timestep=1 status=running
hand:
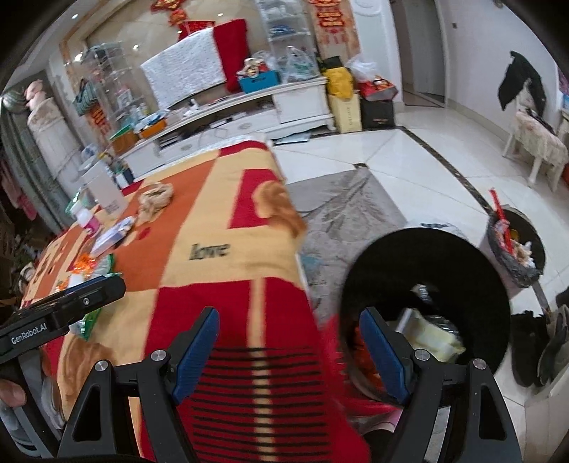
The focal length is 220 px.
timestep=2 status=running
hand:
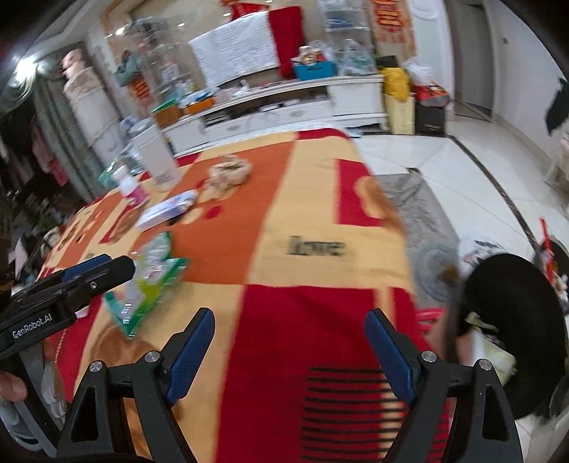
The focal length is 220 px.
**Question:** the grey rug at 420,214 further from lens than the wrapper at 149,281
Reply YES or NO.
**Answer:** YES

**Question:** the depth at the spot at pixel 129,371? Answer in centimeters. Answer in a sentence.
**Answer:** The depth is 6.0 cm.

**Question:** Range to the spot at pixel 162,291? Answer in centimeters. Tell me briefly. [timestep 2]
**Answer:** Somewhere near 20.3 cm.

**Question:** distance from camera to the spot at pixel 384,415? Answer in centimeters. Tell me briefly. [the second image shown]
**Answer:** 11.4 cm from the camera.

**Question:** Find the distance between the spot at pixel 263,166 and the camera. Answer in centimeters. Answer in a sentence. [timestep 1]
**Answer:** I'd say 37.4 cm.

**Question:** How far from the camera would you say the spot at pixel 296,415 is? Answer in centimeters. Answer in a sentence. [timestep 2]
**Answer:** The depth is 12.8 cm.

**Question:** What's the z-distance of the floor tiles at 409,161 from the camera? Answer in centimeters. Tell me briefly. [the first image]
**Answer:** 112.9 cm or so.

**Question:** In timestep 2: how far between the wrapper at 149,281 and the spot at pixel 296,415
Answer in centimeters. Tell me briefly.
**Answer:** Close to 18.3 cm.

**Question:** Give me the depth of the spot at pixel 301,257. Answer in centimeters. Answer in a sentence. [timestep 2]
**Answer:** Its depth is about 21.9 cm.

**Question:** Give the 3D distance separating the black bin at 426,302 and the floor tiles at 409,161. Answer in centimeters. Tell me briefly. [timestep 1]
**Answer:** 120.4 cm or so.

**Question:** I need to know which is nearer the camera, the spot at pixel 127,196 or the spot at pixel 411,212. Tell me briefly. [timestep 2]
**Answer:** The spot at pixel 127,196, by the look of it.

